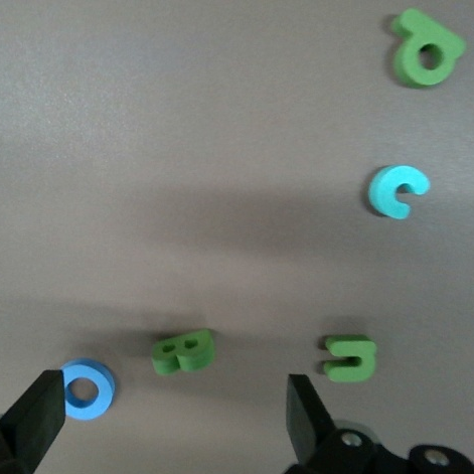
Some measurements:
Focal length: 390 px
What planar nudge makes the fingers point straight at the small green letter at (424, 34)?
a: left 4.3 inches and up 6.1 inches b: right 4.3 inches and down 6.1 inches c: left 4.3 inches and down 6.1 inches d: right 4.3 inches and up 6.1 inches
d
How far ahead of the fingertips, in the direction they point, is the small green letter at (424, 34)?
a: 0.8 inches b: 2.2 inches c: 1.3 inches d: 3.5 inches
a
